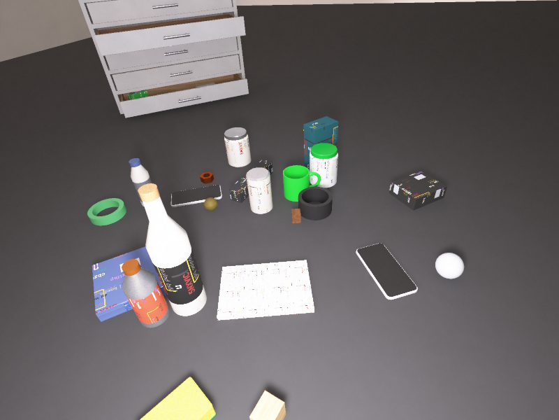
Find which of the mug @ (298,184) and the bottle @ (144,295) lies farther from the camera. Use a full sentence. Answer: Comparing how far the mug @ (298,184) and the bottle @ (144,295) are from the camera, the farther is the mug.
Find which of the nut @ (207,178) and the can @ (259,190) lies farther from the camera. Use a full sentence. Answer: Comparing how far the nut @ (207,178) and the can @ (259,190) are from the camera, the farther is the nut.
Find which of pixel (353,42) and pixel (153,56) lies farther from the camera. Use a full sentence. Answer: Comparing how far pixel (353,42) and pixel (153,56) are from the camera, the farther is pixel (353,42).
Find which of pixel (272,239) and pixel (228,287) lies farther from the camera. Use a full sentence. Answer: Comparing how far pixel (272,239) and pixel (228,287) are from the camera, the farther is pixel (272,239).
